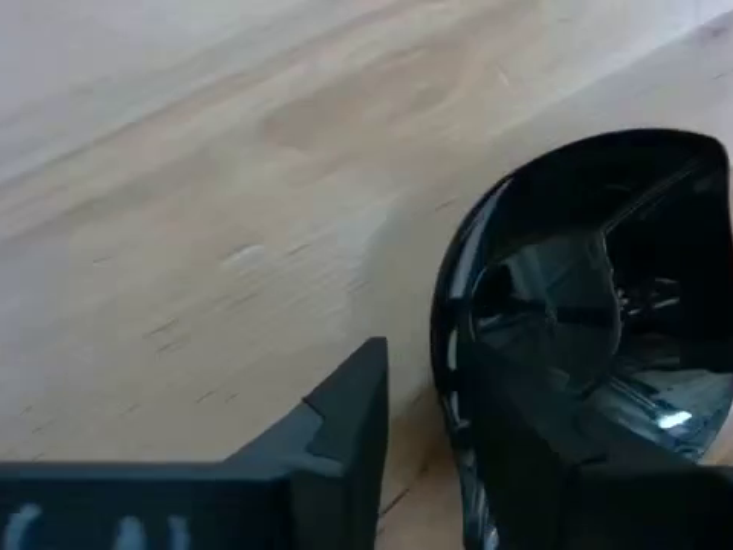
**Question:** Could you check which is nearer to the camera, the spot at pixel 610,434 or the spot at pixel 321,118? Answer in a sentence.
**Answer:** The nearer one is the spot at pixel 610,434.

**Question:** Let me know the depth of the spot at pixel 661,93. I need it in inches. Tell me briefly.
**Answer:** 5.7 inches, roughly.

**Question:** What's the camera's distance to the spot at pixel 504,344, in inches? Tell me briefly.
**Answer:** 4.3 inches or so.

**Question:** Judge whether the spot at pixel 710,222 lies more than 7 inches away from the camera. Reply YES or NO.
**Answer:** NO

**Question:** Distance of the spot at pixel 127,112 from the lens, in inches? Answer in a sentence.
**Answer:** Its depth is about 3.9 inches.

